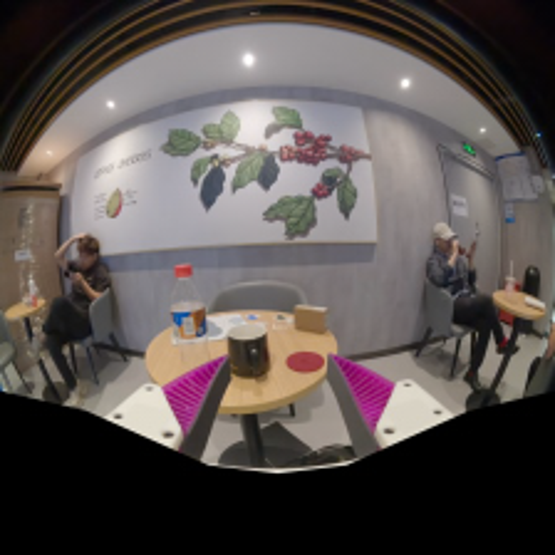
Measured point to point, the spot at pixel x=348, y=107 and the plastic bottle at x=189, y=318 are 6.5 feet apart.
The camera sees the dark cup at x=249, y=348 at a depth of 1.4 feet.
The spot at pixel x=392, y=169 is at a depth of 4.9 feet.
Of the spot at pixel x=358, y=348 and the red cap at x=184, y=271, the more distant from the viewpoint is the spot at pixel x=358, y=348.
